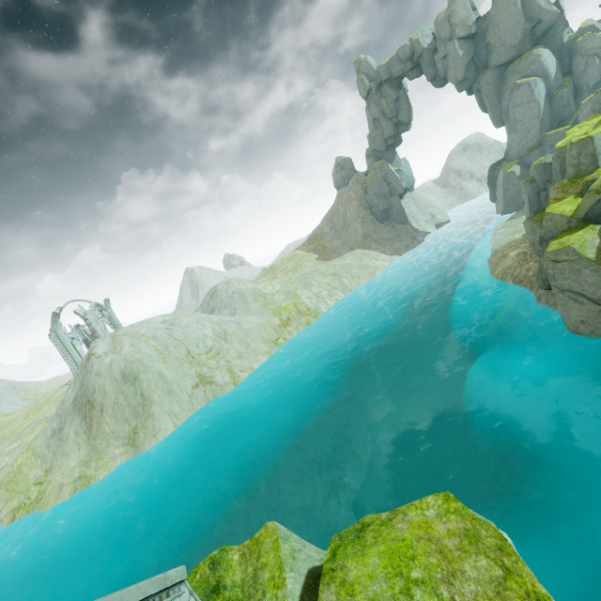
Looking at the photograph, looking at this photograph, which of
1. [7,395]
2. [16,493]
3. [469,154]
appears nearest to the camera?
[16,493]

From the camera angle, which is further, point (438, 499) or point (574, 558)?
point (574, 558)

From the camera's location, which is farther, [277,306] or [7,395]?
[7,395]

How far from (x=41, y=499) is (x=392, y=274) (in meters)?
41.1

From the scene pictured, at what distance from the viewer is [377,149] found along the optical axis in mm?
52781

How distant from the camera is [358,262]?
44062 millimetres

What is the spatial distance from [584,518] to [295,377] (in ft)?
65.2

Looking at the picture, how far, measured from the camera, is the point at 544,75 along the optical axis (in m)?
36.1

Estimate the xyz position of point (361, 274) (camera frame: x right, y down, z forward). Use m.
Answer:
(8.32, -3.55, 41.28)

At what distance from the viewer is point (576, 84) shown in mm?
36125

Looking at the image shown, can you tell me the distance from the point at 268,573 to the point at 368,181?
5246 centimetres

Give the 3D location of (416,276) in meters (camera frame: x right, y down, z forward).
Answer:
(15.75, -3.25, 40.81)

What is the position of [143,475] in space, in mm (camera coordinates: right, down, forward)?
(-11254, 12530, 21500)

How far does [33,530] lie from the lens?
66.4 ft

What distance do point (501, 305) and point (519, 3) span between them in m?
40.2

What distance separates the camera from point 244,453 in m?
21.7

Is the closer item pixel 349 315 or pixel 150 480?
pixel 150 480

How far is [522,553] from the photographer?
31.7 ft

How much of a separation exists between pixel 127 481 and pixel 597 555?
82.3 ft

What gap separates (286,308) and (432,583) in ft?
104

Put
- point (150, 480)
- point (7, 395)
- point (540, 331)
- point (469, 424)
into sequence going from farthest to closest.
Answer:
point (7, 395), point (150, 480), point (469, 424), point (540, 331)

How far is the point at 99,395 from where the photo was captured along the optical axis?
2419cm

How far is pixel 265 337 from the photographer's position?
31672 mm
